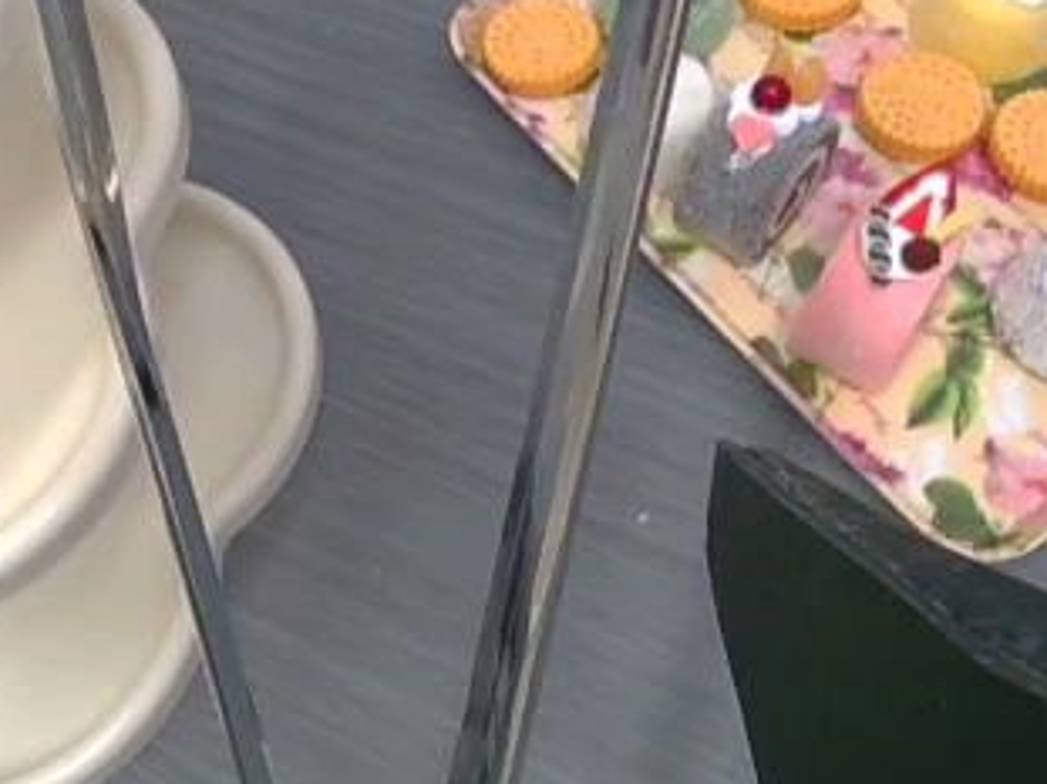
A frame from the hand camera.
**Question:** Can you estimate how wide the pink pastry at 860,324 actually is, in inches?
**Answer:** Best guess: 1.3 inches.

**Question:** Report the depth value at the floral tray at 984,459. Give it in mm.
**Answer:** Close to 435 millimeters.

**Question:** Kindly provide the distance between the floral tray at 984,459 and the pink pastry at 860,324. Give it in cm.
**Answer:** I'd say 6.5 centimeters.

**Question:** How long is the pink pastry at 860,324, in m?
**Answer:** Looks like 0.075 meters.

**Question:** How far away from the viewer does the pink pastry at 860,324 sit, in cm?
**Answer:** That's 42.4 centimeters.

